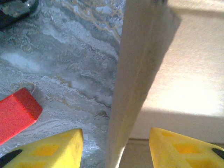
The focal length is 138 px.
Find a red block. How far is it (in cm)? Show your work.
Location: (17, 113)
Endpoints: (3, 99), (23, 130)
Span in the image = √((23 - 3)² + (130 - 99)²) = 37 px
Actual span ≈ 3.0 cm
Depth = focal length · actual span / span in the image = 138 · 3.0 / 37 = 11.2 cm
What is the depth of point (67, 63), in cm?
14.2
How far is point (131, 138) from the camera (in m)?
0.191
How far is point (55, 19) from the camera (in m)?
0.132
